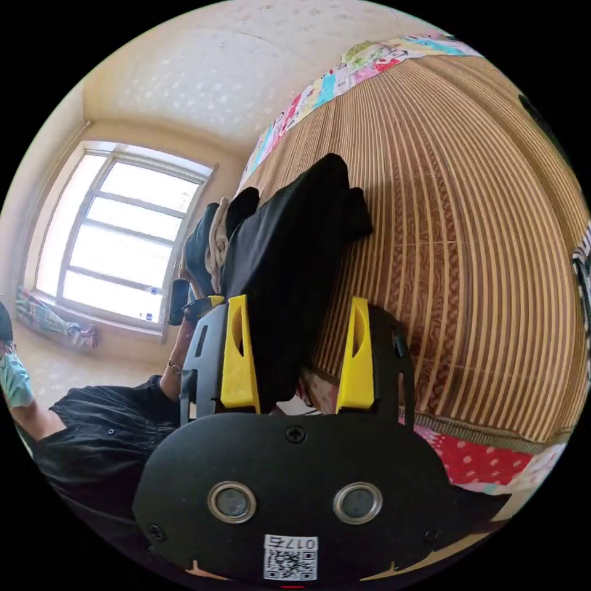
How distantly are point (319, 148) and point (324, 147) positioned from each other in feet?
0.07

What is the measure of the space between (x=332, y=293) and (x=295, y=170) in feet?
1.20

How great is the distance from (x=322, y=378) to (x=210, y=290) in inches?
22.04

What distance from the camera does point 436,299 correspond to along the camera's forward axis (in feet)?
0.35

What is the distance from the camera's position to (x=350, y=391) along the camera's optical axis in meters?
0.06

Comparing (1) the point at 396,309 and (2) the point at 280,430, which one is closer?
(2) the point at 280,430

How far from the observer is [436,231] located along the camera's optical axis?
0.11m

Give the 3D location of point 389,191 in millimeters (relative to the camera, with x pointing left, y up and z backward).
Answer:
(-103, 122, -153)

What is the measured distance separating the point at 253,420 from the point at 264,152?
109.8 centimetres

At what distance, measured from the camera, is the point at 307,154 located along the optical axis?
0.34 m

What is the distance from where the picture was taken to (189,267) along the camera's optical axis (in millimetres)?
514

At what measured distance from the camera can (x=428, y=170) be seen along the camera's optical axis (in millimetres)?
116

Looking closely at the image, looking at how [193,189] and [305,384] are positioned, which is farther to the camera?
[193,189]

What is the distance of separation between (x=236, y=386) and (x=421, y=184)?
222 mm

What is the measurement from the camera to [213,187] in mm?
1299

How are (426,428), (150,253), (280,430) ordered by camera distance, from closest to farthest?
(280,430) < (426,428) < (150,253)

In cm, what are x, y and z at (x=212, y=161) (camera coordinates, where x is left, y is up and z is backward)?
(79.8, 134.2, -122.3)

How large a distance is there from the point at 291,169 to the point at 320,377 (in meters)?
0.48

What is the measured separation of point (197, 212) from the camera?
1284 millimetres

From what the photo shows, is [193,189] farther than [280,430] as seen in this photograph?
Yes

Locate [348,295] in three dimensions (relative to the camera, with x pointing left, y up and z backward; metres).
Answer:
(-0.054, 0.007, -0.174)

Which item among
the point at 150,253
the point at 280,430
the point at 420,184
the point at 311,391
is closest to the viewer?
the point at 280,430

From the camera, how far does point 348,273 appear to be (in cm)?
17.9
